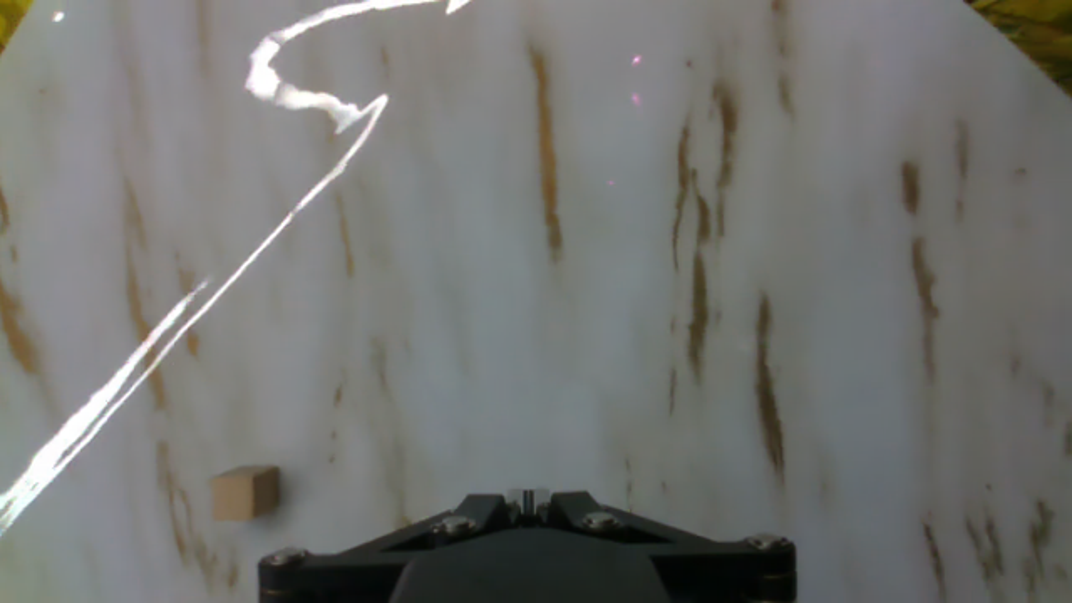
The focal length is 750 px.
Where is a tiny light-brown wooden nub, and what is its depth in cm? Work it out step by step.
Pixel: (243, 486)
Opposite edges: (213, 493), (278, 493)
Size in the image = 278 − 213 = 65 px
Actual size ≈ 2.7 cm
Distance = focal length × actual size ÷ size in the image = 750 × 2.7 ÷ 65 = 31.2 cm
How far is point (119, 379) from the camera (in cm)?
35.8
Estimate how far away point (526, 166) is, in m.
0.318
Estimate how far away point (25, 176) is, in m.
0.371
